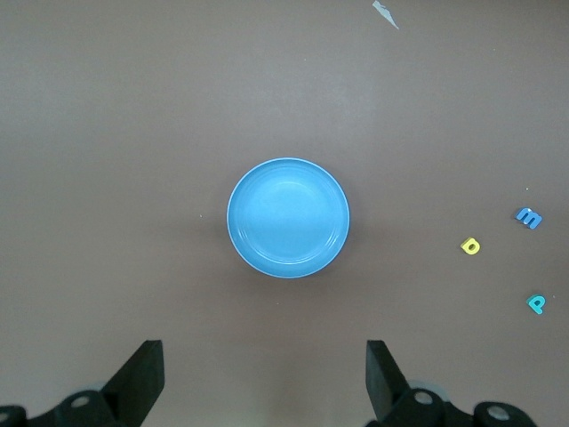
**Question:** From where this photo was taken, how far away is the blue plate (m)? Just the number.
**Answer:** 0.572

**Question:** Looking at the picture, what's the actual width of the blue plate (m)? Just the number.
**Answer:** 0.198

